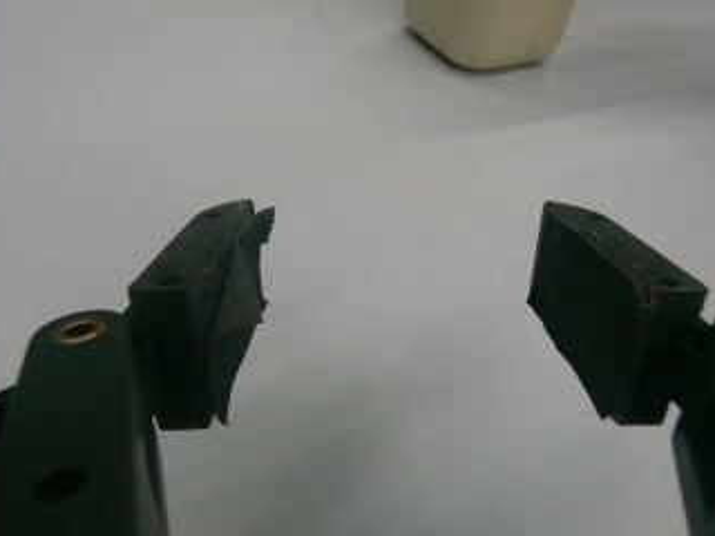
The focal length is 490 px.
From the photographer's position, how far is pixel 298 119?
0.764 feet

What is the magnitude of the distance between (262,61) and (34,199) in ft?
0.460

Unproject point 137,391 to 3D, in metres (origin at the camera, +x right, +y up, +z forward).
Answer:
(-0.028, -0.016, 0.063)

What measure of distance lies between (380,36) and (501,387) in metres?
0.242

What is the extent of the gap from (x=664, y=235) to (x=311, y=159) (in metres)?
0.158

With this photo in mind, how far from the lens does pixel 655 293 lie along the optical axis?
72 mm

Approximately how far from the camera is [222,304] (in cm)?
8.7

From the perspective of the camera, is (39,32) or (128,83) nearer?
(128,83)

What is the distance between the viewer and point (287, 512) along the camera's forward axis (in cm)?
11.9

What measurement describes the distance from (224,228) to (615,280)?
0.071 m

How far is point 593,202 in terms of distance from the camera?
21.6 centimetres

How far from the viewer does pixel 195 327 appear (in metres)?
0.076

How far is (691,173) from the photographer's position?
0.242 m

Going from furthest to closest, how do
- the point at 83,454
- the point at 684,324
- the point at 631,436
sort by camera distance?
the point at 631,436 → the point at 684,324 → the point at 83,454

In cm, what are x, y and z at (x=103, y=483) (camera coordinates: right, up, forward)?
(-2.6, -2.2, 5.0)

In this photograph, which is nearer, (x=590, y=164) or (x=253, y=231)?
(x=253, y=231)

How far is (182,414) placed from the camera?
0.080m
